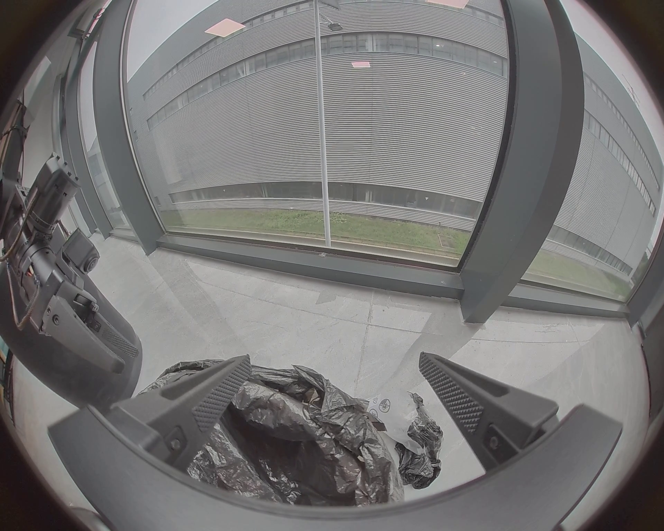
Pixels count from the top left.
Which is farther out, pixel x=455, y=227 or pixel x=469, y=332? Pixel x=455, y=227.
Which is farther out, pixel x=426, y=133 or pixel x=251, y=165? Pixel x=251, y=165.
Which is farther out, pixel x=376, y=203 or pixel x=338, y=356? Pixel x=376, y=203.
distance camera pixel x=433, y=398
No need to be exact. Around 27 centimetres.
Please give distance of pixel x=433, y=398 from pixel x=251, y=165. No need to be exact. Around 72 centimetres.
